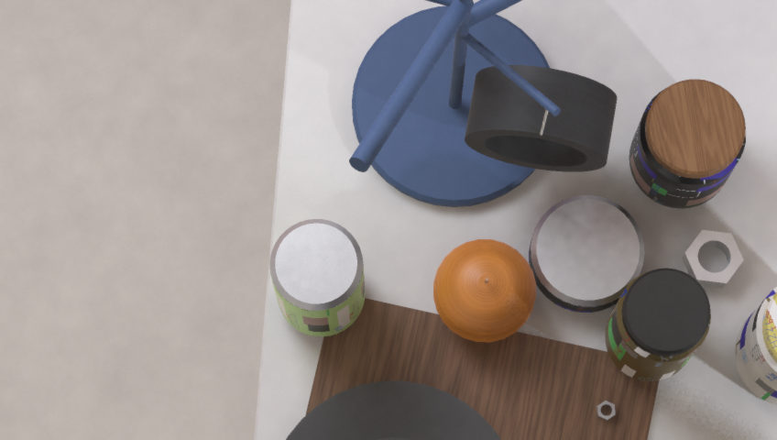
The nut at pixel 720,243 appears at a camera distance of 1.77 m.
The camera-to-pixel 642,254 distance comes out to 1.75 m.
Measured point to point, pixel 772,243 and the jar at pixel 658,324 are 0.18 m apart.
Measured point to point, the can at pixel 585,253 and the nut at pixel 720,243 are 0.11 m apart.
